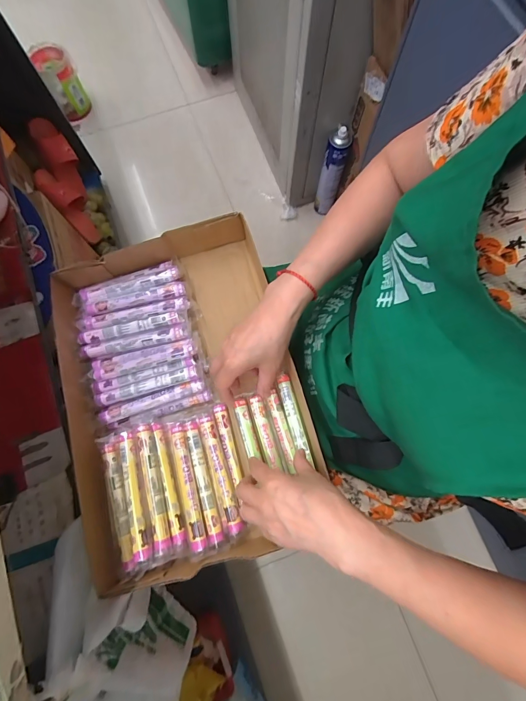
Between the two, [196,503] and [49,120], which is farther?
[49,120]

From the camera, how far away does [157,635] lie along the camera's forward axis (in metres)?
0.499

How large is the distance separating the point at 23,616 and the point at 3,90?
119.6 cm

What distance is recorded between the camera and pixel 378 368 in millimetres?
291

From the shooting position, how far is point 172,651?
19.27 inches

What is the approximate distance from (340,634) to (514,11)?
1.499 metres

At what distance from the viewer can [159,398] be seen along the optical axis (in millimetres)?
460

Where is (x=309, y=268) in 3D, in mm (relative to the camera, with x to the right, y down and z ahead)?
(49, -88, 375)

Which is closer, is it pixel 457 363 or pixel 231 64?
pixel 457 363

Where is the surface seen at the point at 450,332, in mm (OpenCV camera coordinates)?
(123, -12, 230)

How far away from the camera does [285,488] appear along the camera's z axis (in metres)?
0.346

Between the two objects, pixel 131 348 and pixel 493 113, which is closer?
pixel 493 113

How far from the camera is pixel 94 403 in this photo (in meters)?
0.473

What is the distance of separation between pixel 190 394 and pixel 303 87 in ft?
2.743

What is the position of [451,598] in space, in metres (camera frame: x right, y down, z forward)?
(0.150, 0.197, 0.280)

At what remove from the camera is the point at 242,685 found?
2.570ft

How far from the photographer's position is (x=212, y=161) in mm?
1459

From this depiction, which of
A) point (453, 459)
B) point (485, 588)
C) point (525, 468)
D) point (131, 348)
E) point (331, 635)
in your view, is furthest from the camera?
point (331, 635)

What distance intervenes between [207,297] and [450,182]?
352 mm

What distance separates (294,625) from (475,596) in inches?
38.99

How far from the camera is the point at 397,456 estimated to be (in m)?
0.355

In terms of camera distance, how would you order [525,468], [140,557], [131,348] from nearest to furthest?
[525,468] → [140,557] → [131,348]

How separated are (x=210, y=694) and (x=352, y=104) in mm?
1467
